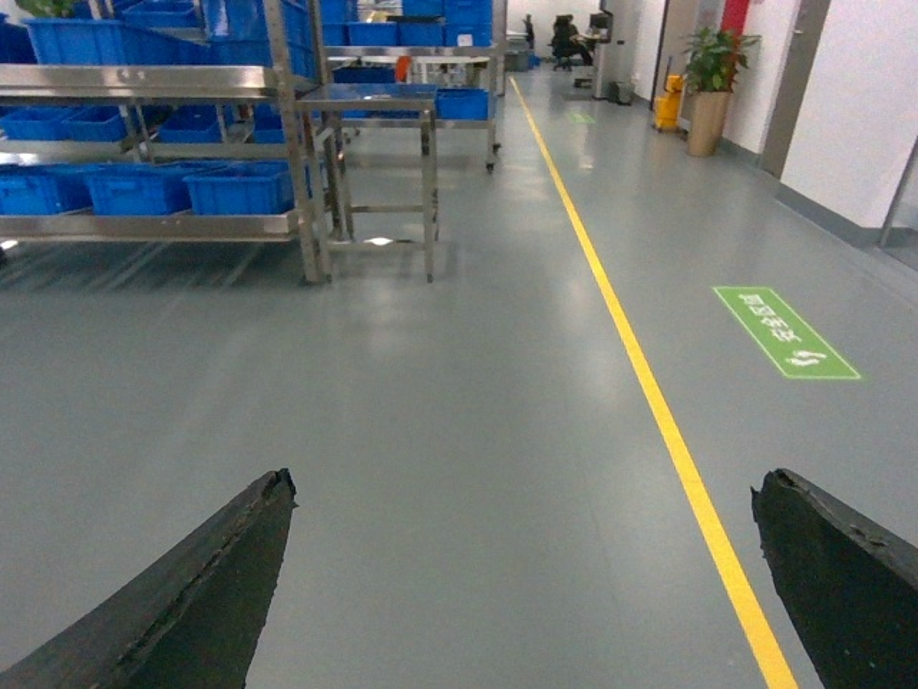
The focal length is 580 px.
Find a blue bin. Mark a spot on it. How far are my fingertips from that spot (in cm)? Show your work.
Where the fingertips would meet: pixel (519, 487), depth ≈ 10.1 cm
Blue bin: pixel (247, 187), depth ≈ 226.9 cm
Ahead = object depth - fingertip depth = 226.9 - 10.1 = 216.8 cm
Right of the fingertips ≈ -88.3 cm
Down from the fingertips ≈ -69.5 cm
Total distance = √(ahead² + right² + down²) = √(216.8² + (-88.3)² + (-69.5)²) = 244.2 cm
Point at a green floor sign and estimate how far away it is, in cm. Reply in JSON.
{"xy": [801, 355], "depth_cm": 210.8}
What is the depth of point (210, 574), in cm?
7.2
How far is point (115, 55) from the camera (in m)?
2.06
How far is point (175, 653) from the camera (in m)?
0.07
